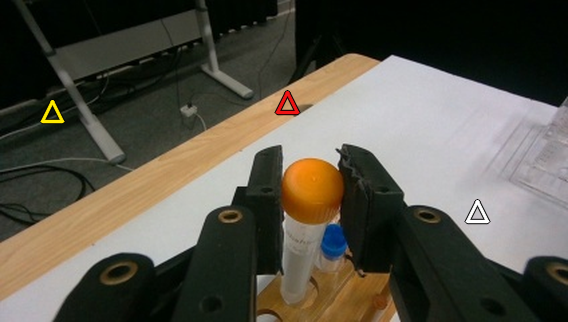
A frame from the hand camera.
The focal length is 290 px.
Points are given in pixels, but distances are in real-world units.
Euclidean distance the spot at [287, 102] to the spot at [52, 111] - 1.677m
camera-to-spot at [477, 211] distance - 0.318m
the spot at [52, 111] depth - 1.589m
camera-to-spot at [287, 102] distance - 0.518m
